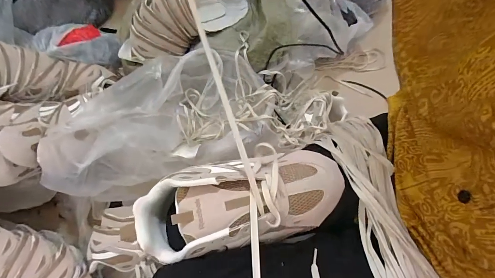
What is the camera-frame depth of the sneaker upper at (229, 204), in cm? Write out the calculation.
Edge pixels: (134, 227), (344, 184)
True size parallel to the image plane ≈ 27.5 cm
Size in the image = √((344 − 134)² + (227 − 184)²) = 214 px
Focal length ≈ 260 px
Depth = focal length × true size ÷ size in the image = 260 × 27.5 ÷ 214 = 33.4 cm
